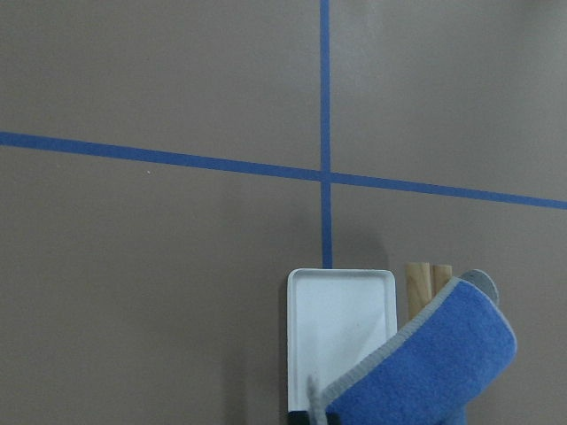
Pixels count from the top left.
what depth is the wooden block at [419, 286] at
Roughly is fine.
approx. 0.25 m
